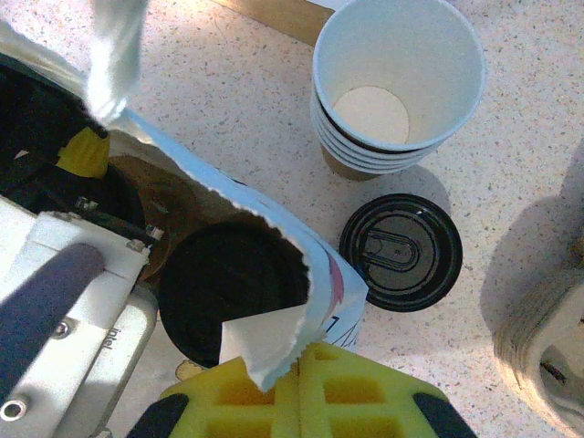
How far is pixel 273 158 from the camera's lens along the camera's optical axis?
12.74 inches

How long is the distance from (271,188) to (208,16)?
0.586 ft

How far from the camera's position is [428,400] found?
0.061 meters

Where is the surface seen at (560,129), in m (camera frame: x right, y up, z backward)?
(0.243, 0.085, -0.321)

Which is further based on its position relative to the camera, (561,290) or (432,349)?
(432,349)

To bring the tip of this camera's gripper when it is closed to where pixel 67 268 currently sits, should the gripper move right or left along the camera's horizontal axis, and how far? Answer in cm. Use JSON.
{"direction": "left", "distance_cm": 5.7}

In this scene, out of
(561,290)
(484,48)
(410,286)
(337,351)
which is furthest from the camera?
(484,48)

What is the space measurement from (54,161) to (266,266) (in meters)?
0.114

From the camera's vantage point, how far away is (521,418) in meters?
0.296

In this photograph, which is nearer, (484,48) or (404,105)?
(404,105)

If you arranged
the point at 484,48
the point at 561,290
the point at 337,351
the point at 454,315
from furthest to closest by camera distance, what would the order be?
the point at 484,48, the point at 454,315, the point at 561,290, the point at 337,351

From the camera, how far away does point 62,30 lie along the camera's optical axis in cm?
34.0

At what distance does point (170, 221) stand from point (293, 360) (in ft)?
0.797

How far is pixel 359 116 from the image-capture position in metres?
0.266

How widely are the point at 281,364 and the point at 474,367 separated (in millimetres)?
292

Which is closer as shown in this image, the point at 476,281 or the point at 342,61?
the point at 342,61

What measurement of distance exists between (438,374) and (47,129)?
31.9 centimetres

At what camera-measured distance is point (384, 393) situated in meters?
0.064

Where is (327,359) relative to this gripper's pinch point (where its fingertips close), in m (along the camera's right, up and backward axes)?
(0.006, 0.005, 0.016)

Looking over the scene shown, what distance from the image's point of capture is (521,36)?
1.087ft

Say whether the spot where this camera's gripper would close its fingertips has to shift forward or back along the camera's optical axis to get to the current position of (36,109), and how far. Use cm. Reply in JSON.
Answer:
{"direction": "forward", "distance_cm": 3.7}

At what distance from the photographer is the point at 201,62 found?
334 millimetres

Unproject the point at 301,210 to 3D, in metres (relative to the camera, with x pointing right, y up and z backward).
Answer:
(0.007, 0.011, -0.318)

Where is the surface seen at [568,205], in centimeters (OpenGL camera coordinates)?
(24.4, 1.5, -31.4)

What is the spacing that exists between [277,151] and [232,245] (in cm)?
14.1

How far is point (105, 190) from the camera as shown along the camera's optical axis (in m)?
0.192

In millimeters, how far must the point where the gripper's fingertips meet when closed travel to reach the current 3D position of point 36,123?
125
